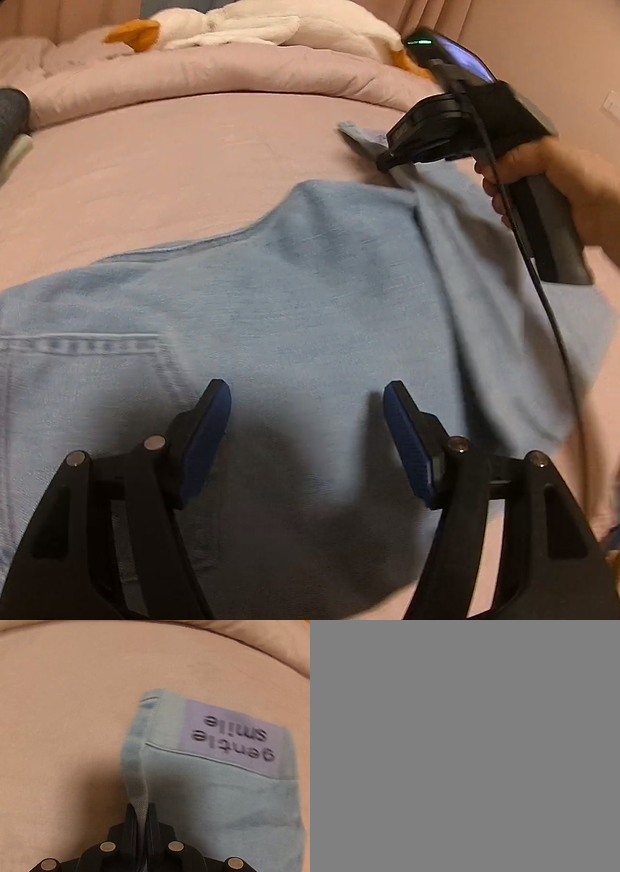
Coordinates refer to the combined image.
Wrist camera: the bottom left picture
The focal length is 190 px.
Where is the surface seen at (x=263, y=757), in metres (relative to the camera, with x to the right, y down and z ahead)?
(0.105, 0.009, 0.168)

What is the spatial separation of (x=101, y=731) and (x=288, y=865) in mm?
217

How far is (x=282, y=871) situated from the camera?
0.12 meters

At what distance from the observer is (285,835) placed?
0.449 feet

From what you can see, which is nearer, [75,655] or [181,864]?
[181,864]

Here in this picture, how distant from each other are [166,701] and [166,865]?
15.2 centimetres

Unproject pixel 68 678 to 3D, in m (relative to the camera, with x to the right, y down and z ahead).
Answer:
(-0.095, -0.077, 0.192)

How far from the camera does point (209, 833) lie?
132 mm

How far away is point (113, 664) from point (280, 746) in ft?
0.68

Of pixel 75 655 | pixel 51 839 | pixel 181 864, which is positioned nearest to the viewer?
pixel 181 864

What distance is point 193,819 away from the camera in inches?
5.33

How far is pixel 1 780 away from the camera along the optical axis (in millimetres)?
132

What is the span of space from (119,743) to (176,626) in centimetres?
22.1

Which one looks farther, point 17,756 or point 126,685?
point 126,685

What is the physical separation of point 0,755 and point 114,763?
114mm

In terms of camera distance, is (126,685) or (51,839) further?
(126,685)

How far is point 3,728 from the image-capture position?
15.5 cm

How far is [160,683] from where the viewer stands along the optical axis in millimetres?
202

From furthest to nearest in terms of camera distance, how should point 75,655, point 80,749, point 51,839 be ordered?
point 75,655 > point 80,749 > point 51,839

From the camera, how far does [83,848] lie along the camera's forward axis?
0.12m

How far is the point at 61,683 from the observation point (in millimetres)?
187

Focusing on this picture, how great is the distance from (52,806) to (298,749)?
267 mm

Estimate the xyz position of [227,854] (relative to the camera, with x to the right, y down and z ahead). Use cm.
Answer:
(5.8, 8.2, 12.5)
